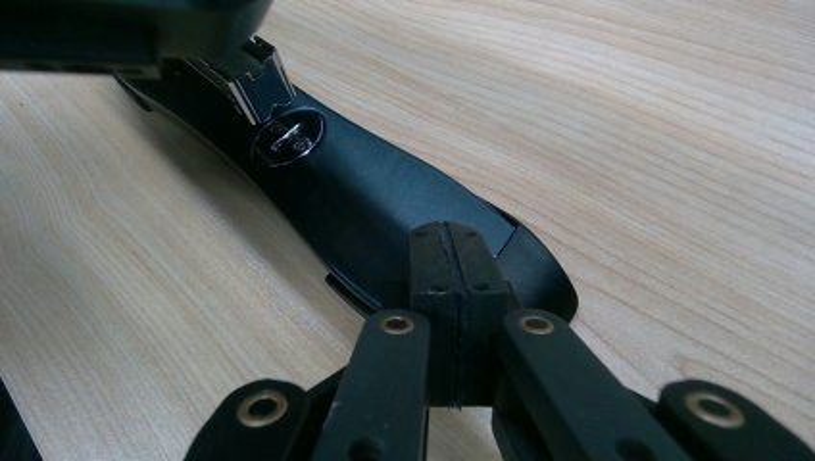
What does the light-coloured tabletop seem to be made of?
It seems to be made of wood or a wood-grain laminate.
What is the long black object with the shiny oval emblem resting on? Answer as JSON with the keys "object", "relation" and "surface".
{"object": "long black object with a shiny oval emblem", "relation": "on", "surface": "table"}
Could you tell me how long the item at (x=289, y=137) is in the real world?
around 26 millimetres
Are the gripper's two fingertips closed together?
Yes, they are touching.
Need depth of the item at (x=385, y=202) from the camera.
Approximately 131 millimetres.
